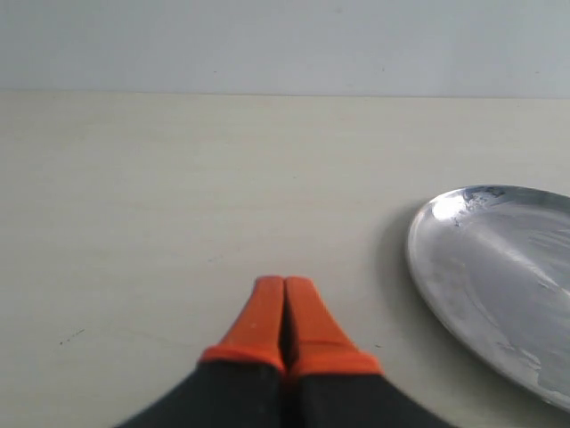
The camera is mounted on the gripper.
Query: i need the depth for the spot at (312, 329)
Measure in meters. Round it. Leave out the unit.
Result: 0.09
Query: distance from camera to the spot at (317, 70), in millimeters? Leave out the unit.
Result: 631
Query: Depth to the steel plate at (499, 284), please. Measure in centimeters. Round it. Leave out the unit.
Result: 35
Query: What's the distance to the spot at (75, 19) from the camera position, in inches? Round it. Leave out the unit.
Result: 22
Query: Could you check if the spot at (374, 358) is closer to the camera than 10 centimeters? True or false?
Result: False
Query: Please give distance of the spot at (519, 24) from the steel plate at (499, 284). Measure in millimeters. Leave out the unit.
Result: 441
